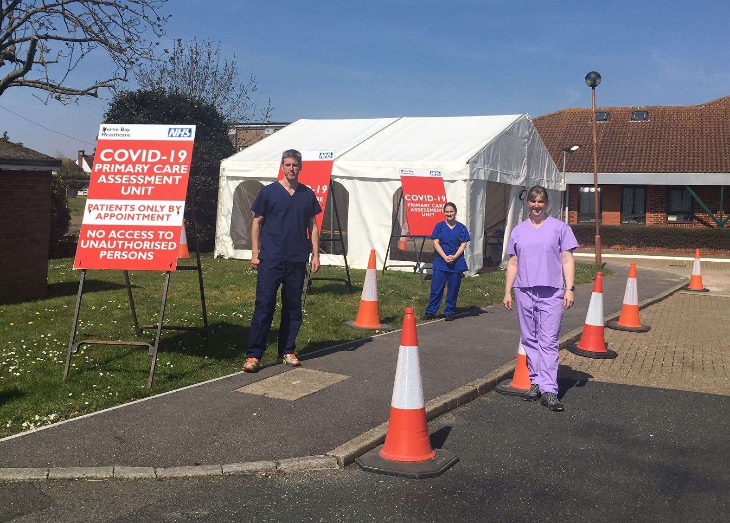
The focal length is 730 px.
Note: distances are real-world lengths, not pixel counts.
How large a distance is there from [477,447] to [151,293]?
25.1 feet

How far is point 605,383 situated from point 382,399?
99.6 inches

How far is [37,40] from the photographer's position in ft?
61.6

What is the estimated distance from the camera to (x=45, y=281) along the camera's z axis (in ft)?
35.2

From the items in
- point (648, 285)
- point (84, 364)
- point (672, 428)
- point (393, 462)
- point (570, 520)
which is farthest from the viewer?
point (648, 285)

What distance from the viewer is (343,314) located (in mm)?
10367

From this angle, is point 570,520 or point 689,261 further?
point 689,261

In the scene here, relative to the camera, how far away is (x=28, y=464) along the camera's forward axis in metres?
4.44

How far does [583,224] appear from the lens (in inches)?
1265

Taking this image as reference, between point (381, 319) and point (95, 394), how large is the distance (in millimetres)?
4919

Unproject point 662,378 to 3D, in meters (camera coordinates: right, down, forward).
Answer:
(3.10, 1.22, 7.57)

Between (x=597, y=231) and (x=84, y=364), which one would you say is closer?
(x=84, y=364)

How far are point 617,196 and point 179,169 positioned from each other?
95.4ft

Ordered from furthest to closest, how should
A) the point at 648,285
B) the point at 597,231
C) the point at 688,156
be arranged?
the point at 688,156 → the point at 597,231 → the point at 648,285

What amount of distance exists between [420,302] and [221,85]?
23.2 metres

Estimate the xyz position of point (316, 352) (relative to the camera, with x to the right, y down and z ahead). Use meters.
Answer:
(-0.52, 0.99, 7.84)

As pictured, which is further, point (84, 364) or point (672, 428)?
point (84, 364)

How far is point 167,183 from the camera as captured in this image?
682cm

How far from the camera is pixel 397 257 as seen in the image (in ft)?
61.3

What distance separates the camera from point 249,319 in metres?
9.66

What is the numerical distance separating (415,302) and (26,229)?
6.02 m

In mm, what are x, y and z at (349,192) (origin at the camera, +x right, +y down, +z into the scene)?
(-387, -1722, 18109)

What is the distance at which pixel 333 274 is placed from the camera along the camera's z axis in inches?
631
